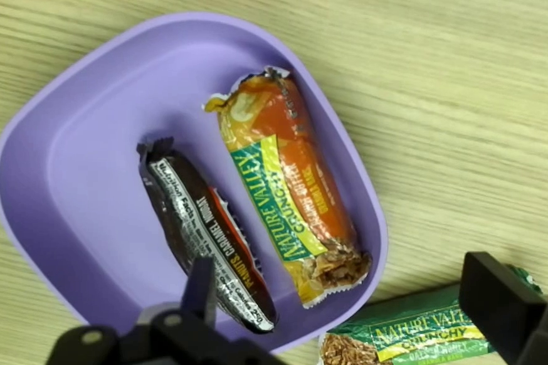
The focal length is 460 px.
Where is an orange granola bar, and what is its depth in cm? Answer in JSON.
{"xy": [292, 182], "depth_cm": 21.6}
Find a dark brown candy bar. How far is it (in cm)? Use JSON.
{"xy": [204, 232], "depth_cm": 23.9}
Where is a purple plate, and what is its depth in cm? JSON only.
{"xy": [85, 189], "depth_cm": 26.4}
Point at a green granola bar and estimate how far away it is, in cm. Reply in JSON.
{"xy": [424, 333], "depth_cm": 25.8}
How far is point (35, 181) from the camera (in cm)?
25.9
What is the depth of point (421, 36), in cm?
21.3
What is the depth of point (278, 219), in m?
0.228
